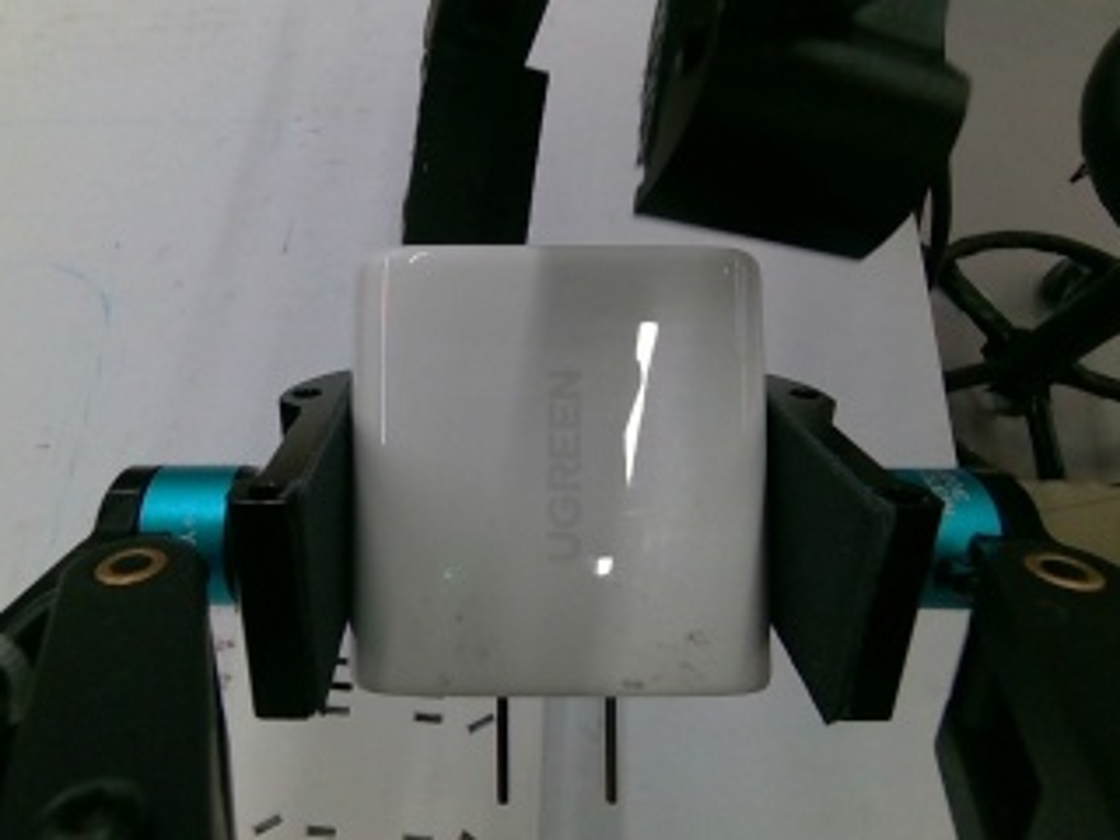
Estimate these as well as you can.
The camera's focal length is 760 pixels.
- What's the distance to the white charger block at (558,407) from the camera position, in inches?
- 3.5 inches
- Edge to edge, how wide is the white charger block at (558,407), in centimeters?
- 4.8 centimeters
